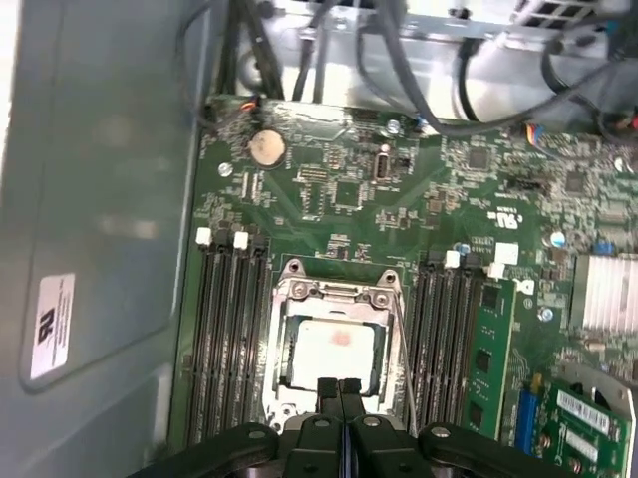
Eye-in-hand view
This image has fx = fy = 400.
camera depth of the motherboard at 329,190:
9.0 in.
depth of the spot at pixel 547,36:
9.5 in.
range the spot at pixel 184,263 to the motherboard at 329,190:
3.7 in.
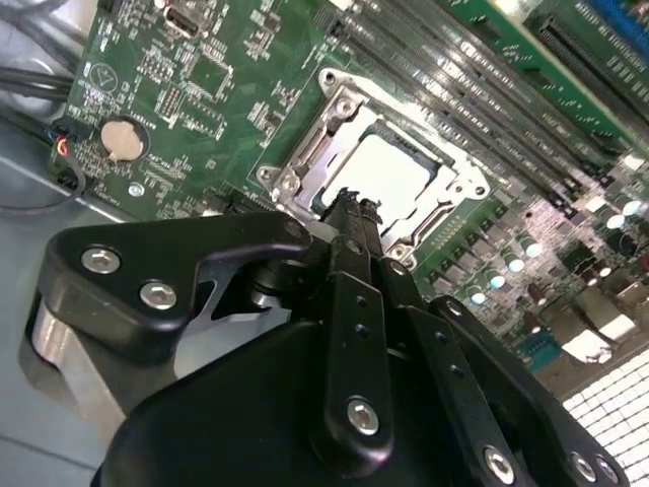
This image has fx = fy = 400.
camera depth of the spot at pixel 25,190:
7.5 in.
depth of the spot at pixel 161,105:
7.4 in.
range the cpu at 379,172 to the spot at pixel 624,278:
5.9 in.
